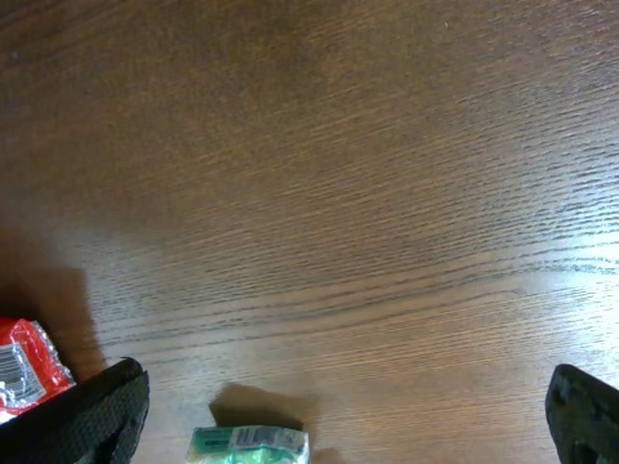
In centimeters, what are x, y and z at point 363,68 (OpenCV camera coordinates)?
(2.1, -6.3, 16.0)

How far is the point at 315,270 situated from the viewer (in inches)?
8.22

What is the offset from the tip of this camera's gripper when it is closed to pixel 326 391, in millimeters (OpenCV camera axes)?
(3, 60, 153)

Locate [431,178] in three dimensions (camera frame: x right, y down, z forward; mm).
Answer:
(52, -23, 174)

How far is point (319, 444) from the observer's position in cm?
27.3

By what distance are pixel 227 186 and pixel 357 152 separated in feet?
0.206

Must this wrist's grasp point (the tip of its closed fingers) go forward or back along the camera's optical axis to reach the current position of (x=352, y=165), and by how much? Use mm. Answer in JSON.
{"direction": "forward", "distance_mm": 85}

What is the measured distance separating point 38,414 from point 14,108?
0.181 meters

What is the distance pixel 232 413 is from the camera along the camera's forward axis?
0.902 feet

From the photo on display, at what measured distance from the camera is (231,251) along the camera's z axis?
0.703ft

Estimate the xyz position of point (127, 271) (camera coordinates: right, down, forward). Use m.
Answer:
(-0.098, 0.021, 0.235)

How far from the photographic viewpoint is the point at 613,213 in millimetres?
164

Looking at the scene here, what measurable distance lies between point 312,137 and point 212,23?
5.8 centimetres

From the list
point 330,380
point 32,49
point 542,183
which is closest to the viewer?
point 542,183

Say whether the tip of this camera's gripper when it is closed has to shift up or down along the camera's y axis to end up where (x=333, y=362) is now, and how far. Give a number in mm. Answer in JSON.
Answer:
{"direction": "down", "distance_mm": 39}

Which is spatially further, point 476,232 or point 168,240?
point 168,240

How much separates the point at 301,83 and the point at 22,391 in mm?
254

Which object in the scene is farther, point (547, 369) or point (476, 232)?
point (547, 369)

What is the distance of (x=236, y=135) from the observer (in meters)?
0.184

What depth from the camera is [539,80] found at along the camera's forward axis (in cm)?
14.8

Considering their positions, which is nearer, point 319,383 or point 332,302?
point 332,302

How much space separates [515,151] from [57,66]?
196 millimetres

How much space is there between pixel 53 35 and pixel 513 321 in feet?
0.796

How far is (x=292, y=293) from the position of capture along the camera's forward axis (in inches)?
8.59

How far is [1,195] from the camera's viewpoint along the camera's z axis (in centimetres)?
22.8

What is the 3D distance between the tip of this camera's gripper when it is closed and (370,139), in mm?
108

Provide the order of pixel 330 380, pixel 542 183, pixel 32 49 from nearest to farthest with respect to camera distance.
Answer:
pixel 542 183 → pixel 32 49 → pixel 330 380
